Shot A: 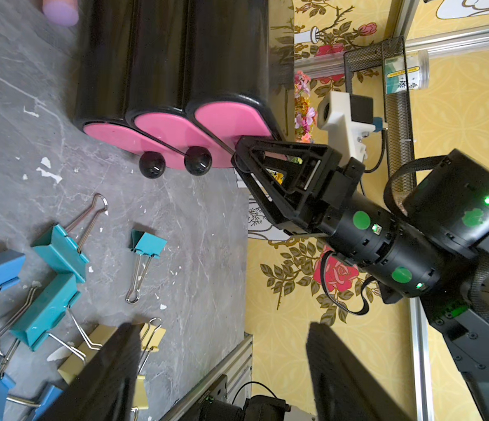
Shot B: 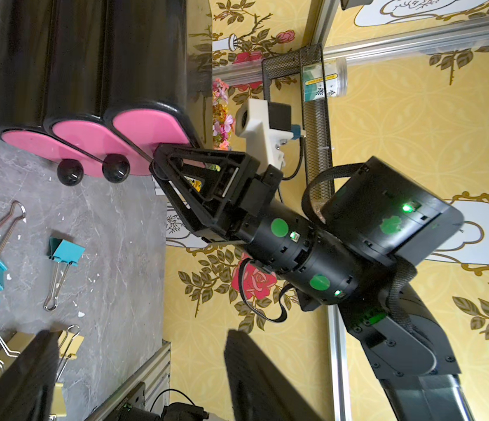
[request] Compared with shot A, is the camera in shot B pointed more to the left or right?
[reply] right
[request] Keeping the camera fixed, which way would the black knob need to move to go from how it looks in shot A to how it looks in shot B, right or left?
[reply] left
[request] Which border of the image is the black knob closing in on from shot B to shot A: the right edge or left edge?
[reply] right edge
